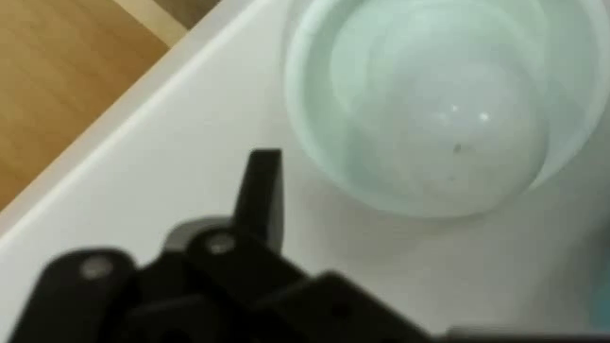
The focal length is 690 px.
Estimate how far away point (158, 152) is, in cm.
24.9
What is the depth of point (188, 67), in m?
0.24
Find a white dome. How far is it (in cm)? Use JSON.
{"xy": [464, 134], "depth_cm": 18.3}
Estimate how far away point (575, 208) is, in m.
0.27
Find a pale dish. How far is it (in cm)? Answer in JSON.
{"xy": [347, 86], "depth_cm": 22.6}
